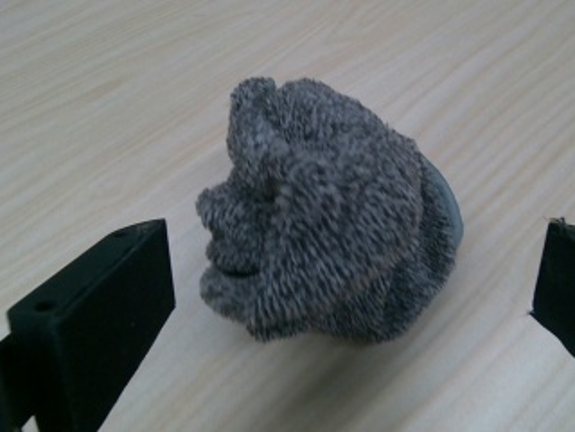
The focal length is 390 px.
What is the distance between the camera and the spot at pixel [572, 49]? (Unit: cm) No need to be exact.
22
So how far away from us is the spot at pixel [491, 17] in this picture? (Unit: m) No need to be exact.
0.24
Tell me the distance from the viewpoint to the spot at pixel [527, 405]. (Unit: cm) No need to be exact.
15
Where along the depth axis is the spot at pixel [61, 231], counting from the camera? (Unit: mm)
197
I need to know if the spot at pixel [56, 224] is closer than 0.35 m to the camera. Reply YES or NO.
YES
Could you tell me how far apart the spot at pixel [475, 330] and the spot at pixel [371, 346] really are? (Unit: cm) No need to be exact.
5
